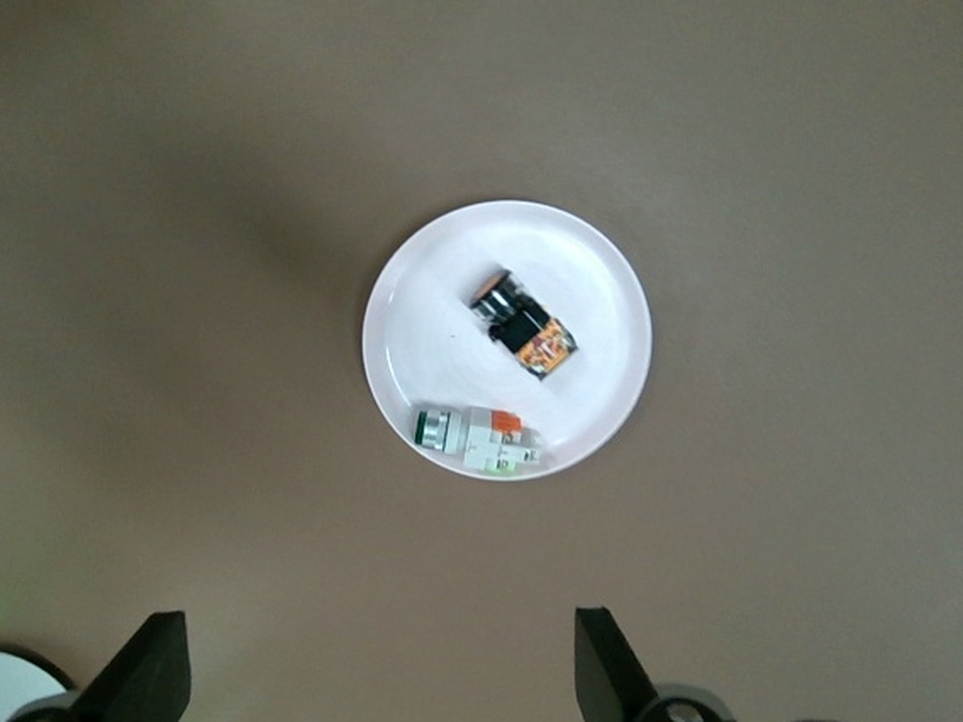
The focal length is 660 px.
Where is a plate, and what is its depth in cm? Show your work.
Pixel: (429, 353)
Edges: (363, 339), (650, 339)
Size in the image = 650 - 363 = 287 px
Real size ≈ 18.3 cm
Depth = focal length × real size / size in the image = 660 × 18.3 / 287 = 42.1 cm
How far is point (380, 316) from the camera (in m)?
0.427
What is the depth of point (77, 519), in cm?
49.7
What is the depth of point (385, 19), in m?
0.389
